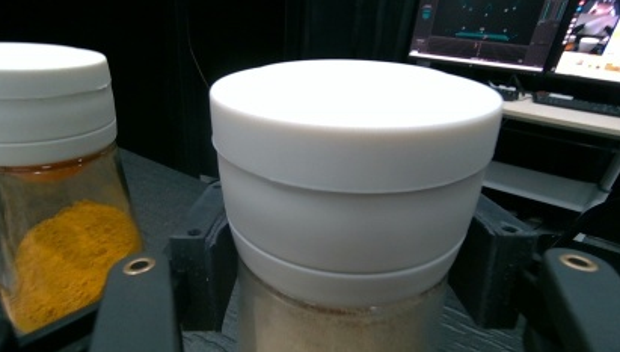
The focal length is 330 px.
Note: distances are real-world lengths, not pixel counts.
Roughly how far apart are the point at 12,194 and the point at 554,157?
185.7cm

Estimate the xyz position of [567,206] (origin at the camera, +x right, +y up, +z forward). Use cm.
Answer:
(104.9, -12.3, 133.8)

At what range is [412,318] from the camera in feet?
0.24

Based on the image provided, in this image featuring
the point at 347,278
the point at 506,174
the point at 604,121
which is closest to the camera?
the point at 347,278

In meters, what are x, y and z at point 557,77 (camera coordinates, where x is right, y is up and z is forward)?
(1.034, 0.411, 1.373)

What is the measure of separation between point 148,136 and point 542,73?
168.9 centimetres

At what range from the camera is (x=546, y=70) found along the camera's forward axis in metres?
1.37

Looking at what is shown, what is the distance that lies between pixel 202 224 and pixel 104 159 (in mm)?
88

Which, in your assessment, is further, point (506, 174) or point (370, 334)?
point (506, 174)

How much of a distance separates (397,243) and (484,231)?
2.7cm

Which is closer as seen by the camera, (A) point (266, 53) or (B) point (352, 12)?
(A) point (266, 53)

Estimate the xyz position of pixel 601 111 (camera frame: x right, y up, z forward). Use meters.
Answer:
(1.077, 0.241, 1.220)

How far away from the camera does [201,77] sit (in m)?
1.37

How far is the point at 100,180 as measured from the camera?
0.438ft

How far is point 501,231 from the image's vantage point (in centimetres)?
7.1

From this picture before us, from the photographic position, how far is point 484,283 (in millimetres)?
72

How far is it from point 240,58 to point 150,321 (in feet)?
4.67

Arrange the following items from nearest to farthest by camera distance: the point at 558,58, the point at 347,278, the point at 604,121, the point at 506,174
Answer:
1. the point at 347,278
2. the point at 604,121
3. the point at 558,58
4. the point at 506,174

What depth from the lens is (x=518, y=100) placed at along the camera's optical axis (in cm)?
134.3

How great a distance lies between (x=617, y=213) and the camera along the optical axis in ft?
2.25

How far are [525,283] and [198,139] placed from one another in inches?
60.65

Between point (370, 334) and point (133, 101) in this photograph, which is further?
point (133, 101)

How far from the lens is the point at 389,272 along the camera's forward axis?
0.06m
